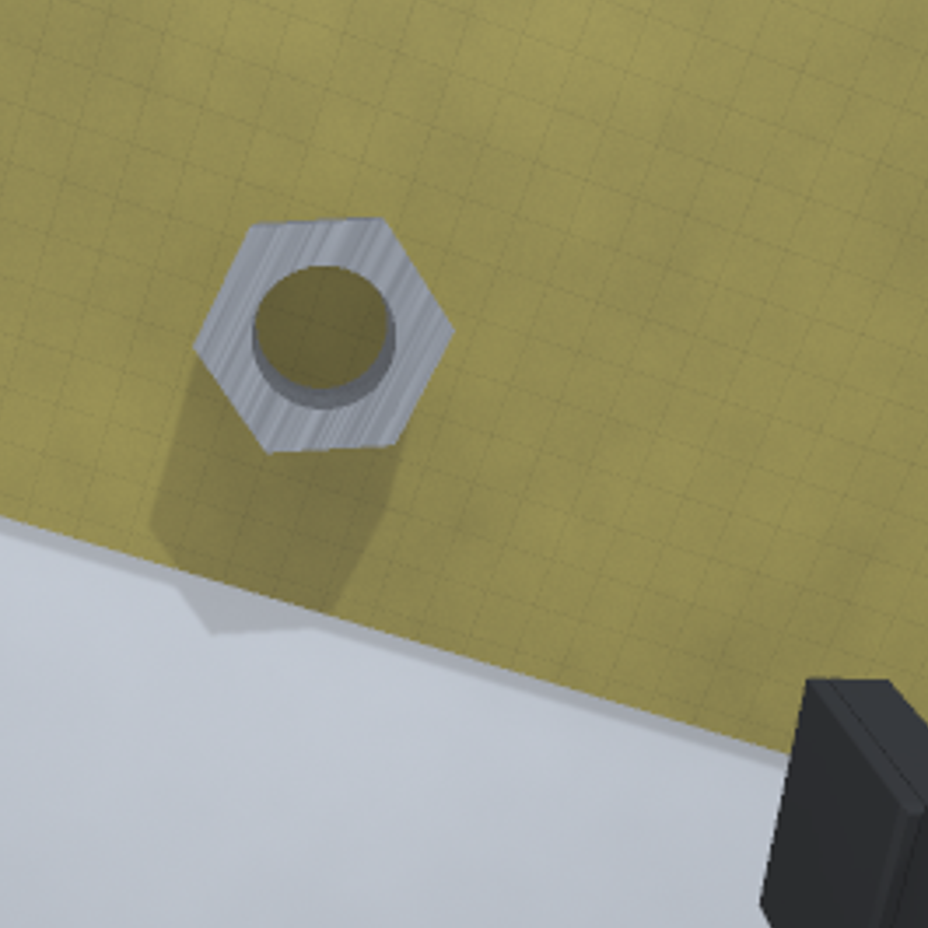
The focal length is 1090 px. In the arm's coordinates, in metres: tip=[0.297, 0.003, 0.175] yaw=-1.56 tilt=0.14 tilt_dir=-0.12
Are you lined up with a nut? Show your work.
Nut: at (348, 400)
Going straight down, the gripper lands at: (301, 439)
Offset right in the picture: about 0.008 m
Offset up in the picture: about 0.011 m
Picture right, in the arm's axes = (cos(yaw), sin(yaw)) = (cos(-1.56), sin(-1.56)) = (0.011, -1.000)
Picture up, in the arm's axes = (-sin(yaw), cos(yaw)) = (1.000, 0.011)
Move = offset right * picture right + offset up * picture up = 0.008 * (0.011, -1.000) + 0.011 * (1.000, 0.011) = (0.011, -0.008) m
Target = tip + move = (0.297, 0.003) + (0.011, -0.008) = (0.308, -0.005) m
Distance to move = sqrt(0.011^2 + (-0.008)^2) = 0.014 m
Lined up (within 0.02 m)? 0.014 < 0.02, so yes
